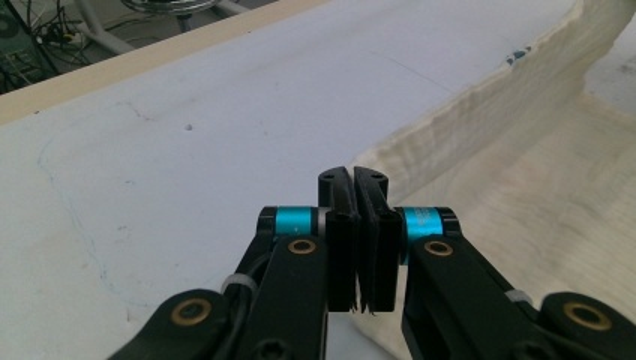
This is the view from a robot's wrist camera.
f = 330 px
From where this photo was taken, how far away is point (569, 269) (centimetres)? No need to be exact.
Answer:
About 18 cm
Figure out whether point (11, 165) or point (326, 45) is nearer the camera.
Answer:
Point (11, 165)
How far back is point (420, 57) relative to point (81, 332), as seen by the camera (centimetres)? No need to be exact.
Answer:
About 16 cm
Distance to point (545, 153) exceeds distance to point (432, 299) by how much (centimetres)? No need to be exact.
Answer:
About 18 cm
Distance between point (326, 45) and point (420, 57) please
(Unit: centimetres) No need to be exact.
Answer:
About 9 cm
